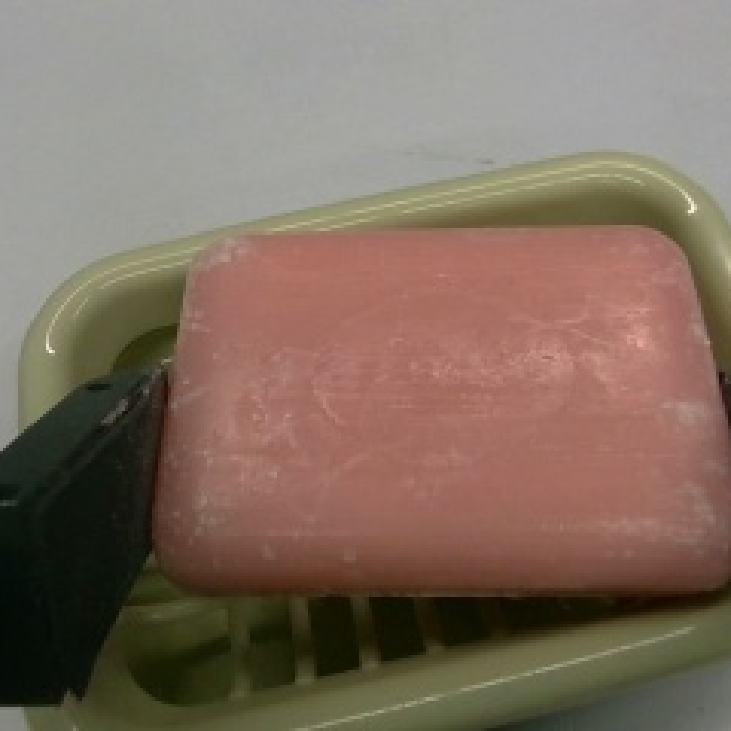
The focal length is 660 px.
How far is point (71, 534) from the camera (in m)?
0.07
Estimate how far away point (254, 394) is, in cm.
8.2
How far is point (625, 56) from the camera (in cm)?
17.5
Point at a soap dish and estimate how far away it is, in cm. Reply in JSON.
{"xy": [248, 662], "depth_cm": 10.3}
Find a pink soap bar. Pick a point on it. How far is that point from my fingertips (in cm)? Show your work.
Where the fingertips would meet: at (428, 409), depth ~ 11.4 cm
Pink soap bar: at (449, 434), depth ~ 7.9 cm
Ahead = object depth - fingertip depth = 7.9 - 11.4 = -3.5 cm
Right of the fingertips ~ 0.0 cm
Down from the fingertips ~ 0.1 cm
Distance = sqrt(ahead**2 + right**2 + down**2) = sqrt((-3.5)**2 + 0.0**2 + 0.1**2) = 3.5 cm
